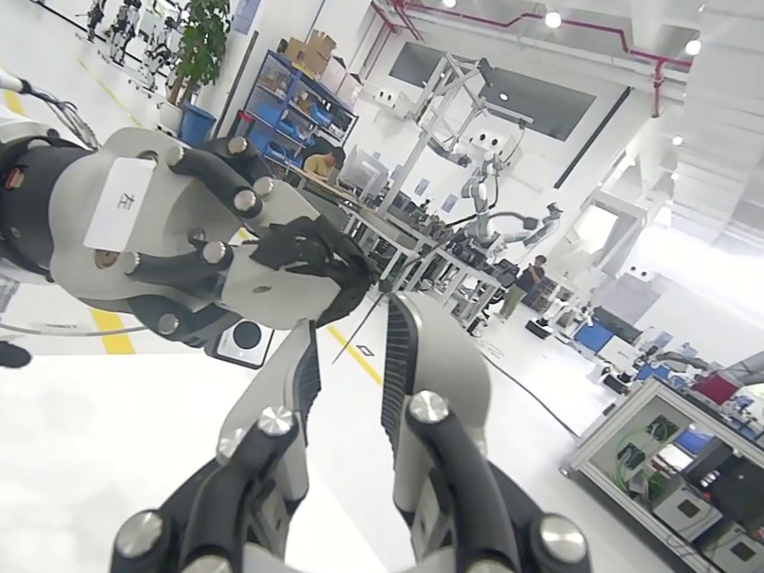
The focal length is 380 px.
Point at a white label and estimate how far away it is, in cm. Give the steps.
Location: (128, 176)
Endpoints: (102, 250), (136, 158)
Apparent size = √((136 − 102)² + (250 − 158)²) = 98 px
Real size ≈ 3.8 cm
Distance = focal length × real size ÷ apparent size = 380 × 3.8 ÷ 98 = 14.7 cm
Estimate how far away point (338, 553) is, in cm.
44.2
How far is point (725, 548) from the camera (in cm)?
214.6
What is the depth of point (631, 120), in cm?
520.2
